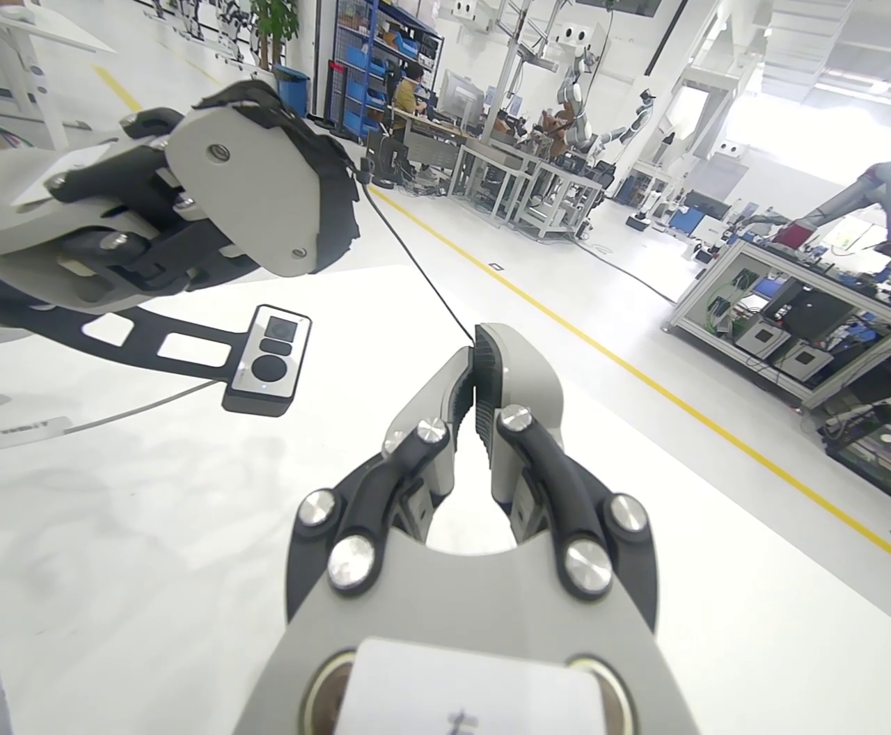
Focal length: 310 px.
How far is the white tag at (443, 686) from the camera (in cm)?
4.3
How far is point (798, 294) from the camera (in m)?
2.576
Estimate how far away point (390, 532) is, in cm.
6.3
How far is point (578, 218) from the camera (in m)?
4.390
